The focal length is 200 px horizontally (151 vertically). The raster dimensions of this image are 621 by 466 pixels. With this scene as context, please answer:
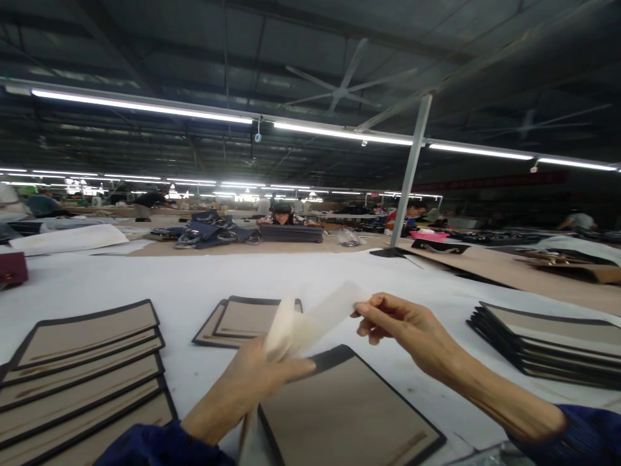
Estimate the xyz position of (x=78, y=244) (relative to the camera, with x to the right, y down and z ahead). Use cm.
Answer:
(-113.6, 7.2, 82.1)

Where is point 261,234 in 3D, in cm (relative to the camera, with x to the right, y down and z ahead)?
(-35.8, 1.1, 140.8)

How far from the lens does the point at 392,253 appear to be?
117.4 centimetres

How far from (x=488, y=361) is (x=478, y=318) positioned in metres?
0.139

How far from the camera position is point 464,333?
494 mm

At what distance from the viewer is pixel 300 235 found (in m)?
1.479

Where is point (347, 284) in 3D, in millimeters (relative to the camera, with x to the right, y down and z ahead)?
(48, 93, 286)

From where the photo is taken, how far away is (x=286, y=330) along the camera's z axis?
0.255 meters

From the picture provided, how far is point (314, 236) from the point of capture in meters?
1.510

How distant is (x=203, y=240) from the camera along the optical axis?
108.4 cm

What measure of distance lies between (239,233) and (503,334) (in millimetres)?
1194

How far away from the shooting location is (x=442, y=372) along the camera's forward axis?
20.4 centimetres

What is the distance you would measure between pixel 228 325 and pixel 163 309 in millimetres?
176

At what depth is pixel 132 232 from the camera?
3.615 ft

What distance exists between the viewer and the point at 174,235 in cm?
124.9
